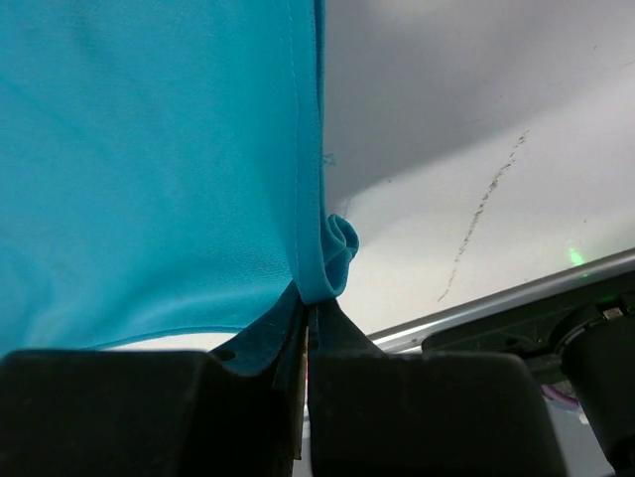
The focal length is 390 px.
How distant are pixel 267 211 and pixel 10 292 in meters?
0.165

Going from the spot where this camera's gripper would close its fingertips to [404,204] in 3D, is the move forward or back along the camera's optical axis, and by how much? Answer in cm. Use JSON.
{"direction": "forward", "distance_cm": 2.6}

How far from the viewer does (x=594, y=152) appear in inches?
6.11

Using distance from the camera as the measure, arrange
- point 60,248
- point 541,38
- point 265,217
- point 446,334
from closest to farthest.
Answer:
point 541,38 → point 265,217 → point 60,248 → point 446,334

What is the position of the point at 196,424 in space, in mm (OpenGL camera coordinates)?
(-11, -16, -32)

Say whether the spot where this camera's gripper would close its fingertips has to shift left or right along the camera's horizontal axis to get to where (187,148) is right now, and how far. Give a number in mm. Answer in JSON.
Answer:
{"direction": "left", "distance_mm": 52}

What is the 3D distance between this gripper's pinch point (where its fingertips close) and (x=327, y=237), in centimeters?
1.9

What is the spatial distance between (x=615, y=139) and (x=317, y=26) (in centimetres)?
12.3

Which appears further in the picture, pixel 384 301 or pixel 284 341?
pixel 384 301

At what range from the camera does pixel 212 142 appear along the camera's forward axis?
0.159m

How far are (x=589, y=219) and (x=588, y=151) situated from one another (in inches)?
1.43

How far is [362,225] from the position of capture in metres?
0.184

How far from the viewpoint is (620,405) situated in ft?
0.543

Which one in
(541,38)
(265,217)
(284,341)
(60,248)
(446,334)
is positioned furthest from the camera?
(446,334)

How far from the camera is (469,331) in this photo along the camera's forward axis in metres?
0.220

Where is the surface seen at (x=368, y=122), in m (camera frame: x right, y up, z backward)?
(0.017, 0.044, -0.152)

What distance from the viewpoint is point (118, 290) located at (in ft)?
0.704

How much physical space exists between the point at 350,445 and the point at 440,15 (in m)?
0.137

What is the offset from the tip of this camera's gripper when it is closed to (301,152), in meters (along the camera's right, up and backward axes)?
(-0.004, 0.052, -0.007)

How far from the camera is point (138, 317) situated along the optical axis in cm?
22.4

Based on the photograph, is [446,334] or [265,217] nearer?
[265,217]

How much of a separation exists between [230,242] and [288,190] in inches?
1.71

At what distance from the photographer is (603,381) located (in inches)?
6.90

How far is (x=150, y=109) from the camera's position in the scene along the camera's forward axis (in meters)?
0.152

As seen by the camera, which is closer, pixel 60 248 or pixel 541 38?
pixel 541 38

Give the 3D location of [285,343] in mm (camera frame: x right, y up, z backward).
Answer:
(-9, -23, -83)

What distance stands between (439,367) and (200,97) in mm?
143
